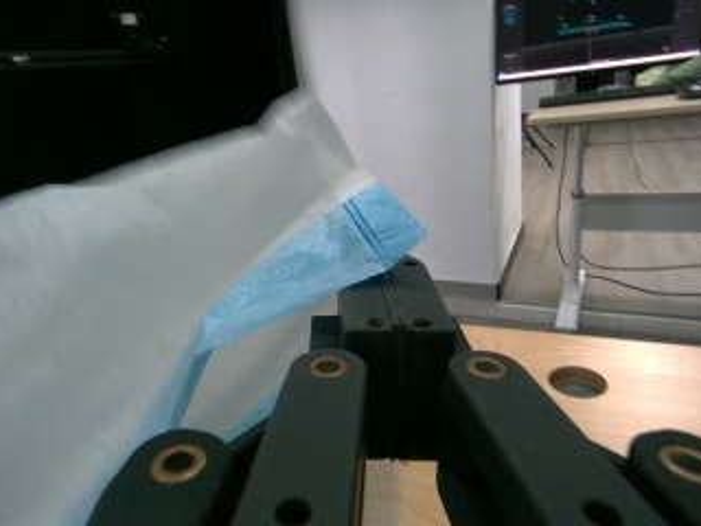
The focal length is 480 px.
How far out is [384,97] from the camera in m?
1.796

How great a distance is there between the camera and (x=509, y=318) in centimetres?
178.0

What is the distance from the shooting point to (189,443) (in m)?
0.062

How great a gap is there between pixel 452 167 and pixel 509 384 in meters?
1.817

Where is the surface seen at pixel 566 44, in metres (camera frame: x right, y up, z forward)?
(0.714, 0.723, 1.592)

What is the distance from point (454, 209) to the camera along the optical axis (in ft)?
6.149

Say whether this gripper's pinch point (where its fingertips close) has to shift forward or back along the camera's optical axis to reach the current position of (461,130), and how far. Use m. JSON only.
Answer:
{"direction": "forward", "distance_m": 1.640}

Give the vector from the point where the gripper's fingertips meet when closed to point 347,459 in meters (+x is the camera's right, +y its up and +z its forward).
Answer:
(-0.006, -0.016, -0.053)

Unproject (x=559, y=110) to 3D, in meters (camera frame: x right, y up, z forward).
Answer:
(0.632, 0.461, 1.456)

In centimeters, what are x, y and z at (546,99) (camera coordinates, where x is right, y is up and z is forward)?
(63.8, 53.3, 156.6)

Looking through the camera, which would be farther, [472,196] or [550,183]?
[550,183]

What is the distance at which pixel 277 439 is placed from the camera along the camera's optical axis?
62 mm

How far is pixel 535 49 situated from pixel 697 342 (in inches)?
42.53

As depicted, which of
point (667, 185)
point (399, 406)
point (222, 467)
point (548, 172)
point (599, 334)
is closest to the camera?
point (222, 467)

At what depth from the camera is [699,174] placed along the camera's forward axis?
121.52 inches

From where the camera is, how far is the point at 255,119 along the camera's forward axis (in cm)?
149.0

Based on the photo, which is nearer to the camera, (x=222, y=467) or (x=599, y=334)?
(x=222, y=467)

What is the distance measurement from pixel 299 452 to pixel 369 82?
1.872 m

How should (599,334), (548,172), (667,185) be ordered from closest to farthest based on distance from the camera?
(599,334) < (667,185) < (548,172)

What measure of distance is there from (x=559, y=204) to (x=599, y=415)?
9.115ft

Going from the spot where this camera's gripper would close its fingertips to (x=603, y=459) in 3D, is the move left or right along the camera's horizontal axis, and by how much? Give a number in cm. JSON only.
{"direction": "right", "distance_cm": 2.7}

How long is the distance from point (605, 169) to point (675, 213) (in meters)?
2.061

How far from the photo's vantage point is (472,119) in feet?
5.655

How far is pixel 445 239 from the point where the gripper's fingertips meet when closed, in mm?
1862

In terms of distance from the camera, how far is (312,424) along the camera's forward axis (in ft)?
0.213

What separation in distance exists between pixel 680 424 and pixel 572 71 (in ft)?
5.021

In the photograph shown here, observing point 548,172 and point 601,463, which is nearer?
point 601,463
